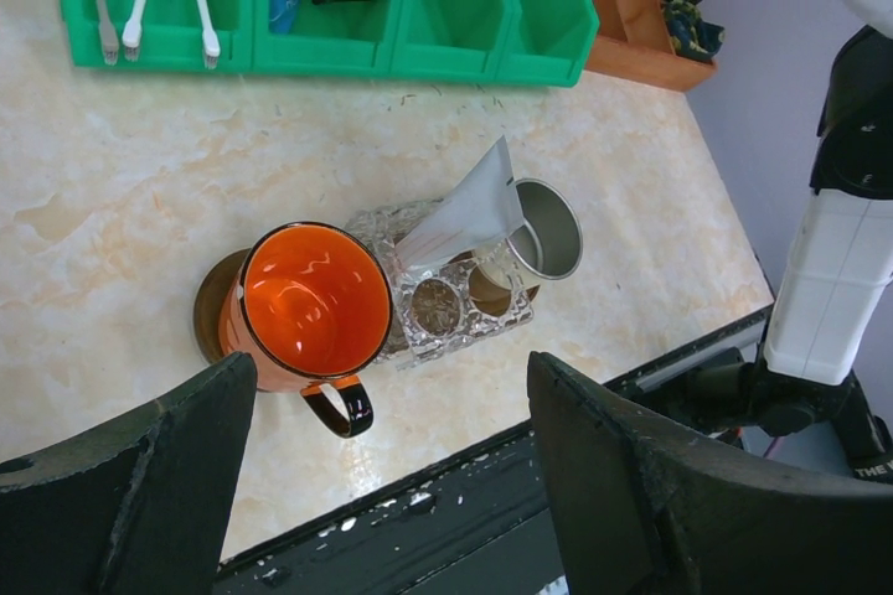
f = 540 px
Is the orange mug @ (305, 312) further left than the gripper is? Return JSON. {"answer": true}
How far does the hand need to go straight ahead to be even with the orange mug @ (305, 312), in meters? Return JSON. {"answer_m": 0.149}
